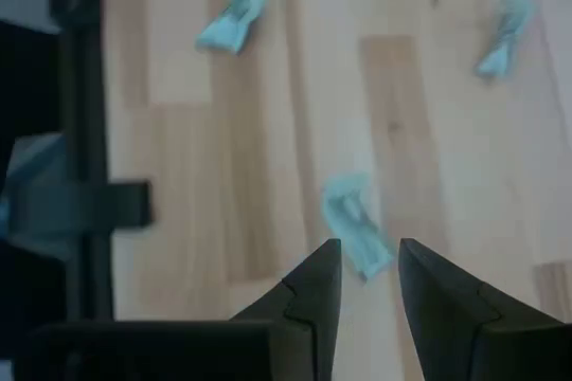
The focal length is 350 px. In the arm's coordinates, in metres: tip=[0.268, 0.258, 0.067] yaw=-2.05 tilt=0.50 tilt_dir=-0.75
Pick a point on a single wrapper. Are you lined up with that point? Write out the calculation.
Single wrapper: pixel (353, 224)
Going straight down, the gripper lands at: (335, 244)
Offset right in the picture ≈ 0.008 m
Offset up in the picture ≈ 0.011 m
Picture right, in the arm's axes = (cos(yaw), sin(yaw)) = (cos(-2.05), sin(-2.05)) = (-0.461, -0.887)
Picture up, in the arm's axes = (-sin(yaw), cos(yaw)) = (0.887, -0.461)
Move = offset right * picture right + offset up * picture up = 0.008 * (-0.461, -0.887) + 0.011 * (0.887, -0.461) = (0.006, -0.012) m
Goal = tip + move = (0.268, 0.258) + (0.006, -0.012) = (0.274, 0.246) m
Distance to move = sqrt(0.006^2 + (-0.012)^2) = 0.013 m
Lined up (within 0.02 m)? 0.013 < 0.02, so yes
